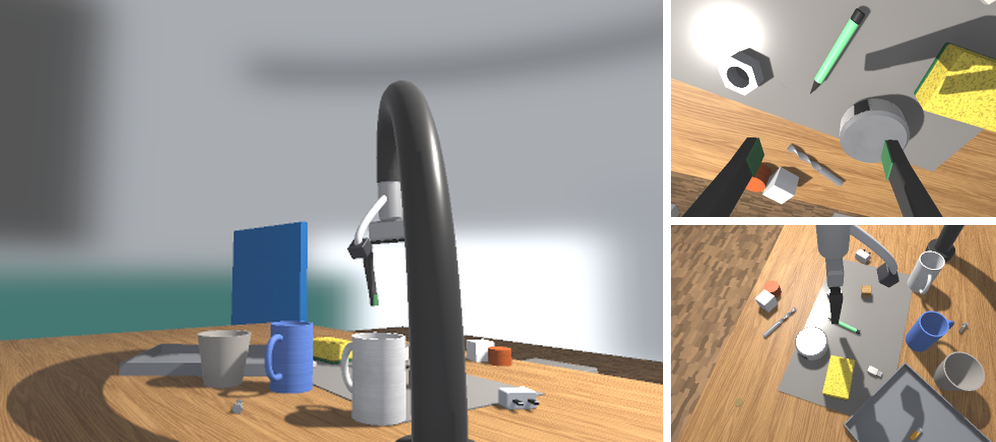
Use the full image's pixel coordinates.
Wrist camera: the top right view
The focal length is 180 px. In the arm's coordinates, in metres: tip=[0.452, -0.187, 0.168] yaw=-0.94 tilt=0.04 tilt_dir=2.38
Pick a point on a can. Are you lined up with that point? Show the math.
Can: at (872, 129)
Where the gripper would land: (833, 80)
Error right in the image ≈ 0.048 m
Error up in the image ≈ -0.044 m
Image right, in the arm's axes = (cos(yaw), sin(yaw)) = (cos(-0.94), sin(-0.94)) = (0.590, -0.808)
Image up, in the arm's axes = (-sin(yaw), cos(yaw)) = (0.808, 0.590)
Move = error right × image right + error up × image up = 0.048 × (0.590, -0.808) + (-0.044) × (0.808, 0.590) = (-0.007, -0.065) m
New position = tip + move = (0.452, -0.187) + (-0.007, -0.065) = (0.445, -0.252) m
Length of the move = √((-0.007)² + (-0.065)²) = 0.065 m
Lined up (within 0.02 m)? 0.065 ≥ 0.02, so no
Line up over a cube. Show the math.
Cube: at (781, 185)
Where the gripper would land: (833, 80)
Error right in the image ≈ -0.082 m
Error up in the image ≈ -0.170 m
Image right, in the arm's axes = (cos(yaw), sin(yaw)) = (cos(-0.94), sin(-0.94)) = (0.590, -0.808)
Image up, in the arm's axes = (-sin(yaw), cos(yaw)) = (0.808, 0.590)
Move = error right × image right + error up × image up = -0.082 × (0.590, -0.808) + (-0.170) × (0.808, 0.590) = (-0.186, -0.034) m
New position = tip + move = (0.452, -0.187) + (-0.186, -0.034) = (0.266, -0.221) m
Length of the move = √((-0.186)² + (-0.034)²) = 0.189 m
Already lined up (within 0.02 m)? 0.189 ≥ 0.02, so no
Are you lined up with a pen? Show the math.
Pen: at (839, 47)
Where the gripper would land: (833, 80)
Error right in the image ≈ 0.007 m
Error up in the image ≈ 0.040 m
Image right, in the arm's axes = (cos(yaw), sin(yaw)) = (cos(-0.94), sin(-0.94)) = (0.590, -0.808)
Image up, in the arm's axes = (-sin(yaw), cos(yaw)) = (0.808, 0.590)
Move = error right × image right + error up × image up = 0.007 × (0.590, -0.808) + 0.040 × (0.808, 0.590) = (0.036, 0.018) m
New position = tip + move = (0.452, -0.187) + (0.036, 0.018) = (0.488, -0.169) m
Length of the move = √(0.036² + 0.018²) = 0.040 m
Lined up (within 0.02 m)? 0.040 ≥ 0.02, so no
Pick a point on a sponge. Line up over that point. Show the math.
Sponge: at (977, 88)
Where the gripper would land: (833, 80)
Error right in the image ≈ 0.139 m
Error up in the image ≈ 0.012 m (measured parallel to the ground, though from here the point appears below the landing spot)
Image right, in the arm's axes = (cos(yaw), sin(yaw)) = (cos(-0.94), sin(-0.94)) = (0.590, -0.808)
Image up, in the arm's axes = (-sin(yaw), cos(yaw)) = (0.808, 0.590)
Move = error right × image right + error up × image up = 0.139 × (0.590, -0.808) + 0.012 × (0.808, 0.590) = (0.092, -0.105) m
New position = tip + move = (0.452, -0.187) + (0.092, -0.105) = (0.544, -0.292) m
Length of the move = √(0.092² + (-0.105)²) = 0.140 m
Already lined up (within 0.02 m)? 0.140 ≥ 0.02, so no
